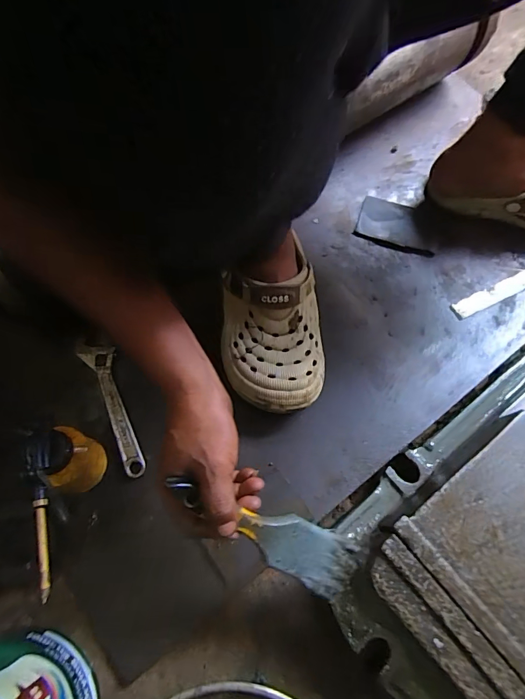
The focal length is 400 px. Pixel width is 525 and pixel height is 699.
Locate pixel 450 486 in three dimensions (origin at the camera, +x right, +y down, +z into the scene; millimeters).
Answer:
(166, 123, 358)

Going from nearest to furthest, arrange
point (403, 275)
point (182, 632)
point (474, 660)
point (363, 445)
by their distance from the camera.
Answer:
point (474, 660)
point (182, 632)
point (363, 445)
point (403, 275)

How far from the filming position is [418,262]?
0.579 metres

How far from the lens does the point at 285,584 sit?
0.421m

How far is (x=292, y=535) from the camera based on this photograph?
13.00 inches

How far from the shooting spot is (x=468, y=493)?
14.05 inches

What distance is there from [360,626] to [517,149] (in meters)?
0.560

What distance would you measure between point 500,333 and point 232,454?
0.422m

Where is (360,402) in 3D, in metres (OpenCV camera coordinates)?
(0.118, 0.066, 0.494)

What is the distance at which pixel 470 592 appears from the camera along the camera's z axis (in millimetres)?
326

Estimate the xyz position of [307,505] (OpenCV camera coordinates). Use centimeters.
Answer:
(5.0, 17.7, 44.7)

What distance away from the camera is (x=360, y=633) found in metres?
0.388

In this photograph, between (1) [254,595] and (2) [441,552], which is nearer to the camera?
(2) [441,552]

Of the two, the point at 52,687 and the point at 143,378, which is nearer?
the point at 52,687

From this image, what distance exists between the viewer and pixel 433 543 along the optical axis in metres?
0.340

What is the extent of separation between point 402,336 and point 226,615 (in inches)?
15.33

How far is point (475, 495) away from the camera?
1.169ft

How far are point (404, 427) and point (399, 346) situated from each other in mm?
106

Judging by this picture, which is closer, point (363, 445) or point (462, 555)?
point (462, 555)

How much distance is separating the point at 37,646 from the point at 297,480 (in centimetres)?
30.4

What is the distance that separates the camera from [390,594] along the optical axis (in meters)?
0.328

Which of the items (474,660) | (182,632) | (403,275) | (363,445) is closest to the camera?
(474,660)

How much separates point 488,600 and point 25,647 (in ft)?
1.359
